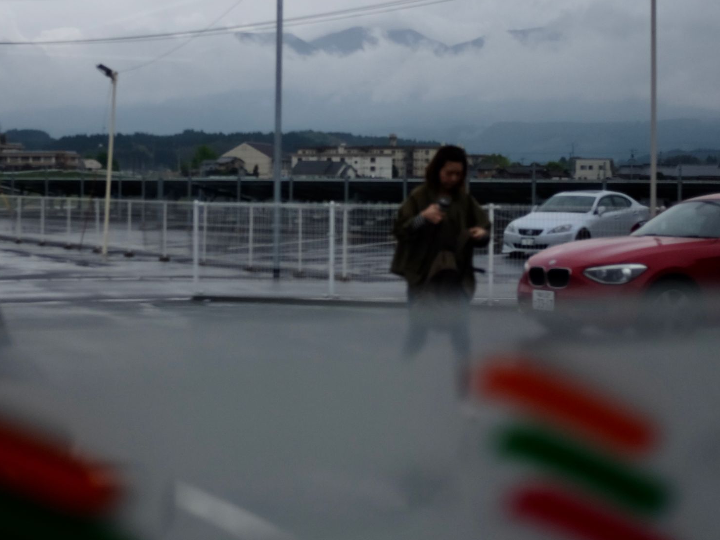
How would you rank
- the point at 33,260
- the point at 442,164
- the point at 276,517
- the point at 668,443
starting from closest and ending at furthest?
the point at 276,517 → the point at 668,443 → the point at 442,164 → the point at 33,260

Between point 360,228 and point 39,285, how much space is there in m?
5.28

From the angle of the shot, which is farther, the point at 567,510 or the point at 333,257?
the point at 333,257

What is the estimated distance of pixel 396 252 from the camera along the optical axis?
22.3 feet

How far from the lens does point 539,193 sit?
196ft

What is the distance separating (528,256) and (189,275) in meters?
6.38

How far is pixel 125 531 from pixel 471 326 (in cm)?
114

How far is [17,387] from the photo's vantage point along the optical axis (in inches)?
90.2

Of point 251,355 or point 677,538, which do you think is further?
point 677,538

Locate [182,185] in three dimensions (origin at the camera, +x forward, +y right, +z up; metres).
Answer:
(56.19, -8.45, 4.01)

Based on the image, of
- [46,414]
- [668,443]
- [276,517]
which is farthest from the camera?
[668,443]

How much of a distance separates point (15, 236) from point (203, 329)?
31.4 m

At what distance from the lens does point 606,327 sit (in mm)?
3420

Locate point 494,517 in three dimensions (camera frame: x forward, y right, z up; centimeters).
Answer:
(302, 34, -62)

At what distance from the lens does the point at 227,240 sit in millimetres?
22131

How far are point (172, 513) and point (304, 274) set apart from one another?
18273 millimetres

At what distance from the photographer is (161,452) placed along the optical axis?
249cm

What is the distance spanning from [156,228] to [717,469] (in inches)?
936

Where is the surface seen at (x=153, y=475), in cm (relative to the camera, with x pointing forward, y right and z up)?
(246, -43, -43)

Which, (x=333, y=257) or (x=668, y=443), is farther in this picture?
(x=333, y=257)

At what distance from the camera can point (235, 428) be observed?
263 centimetres

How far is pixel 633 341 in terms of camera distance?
3262mm

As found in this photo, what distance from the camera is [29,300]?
636 inches
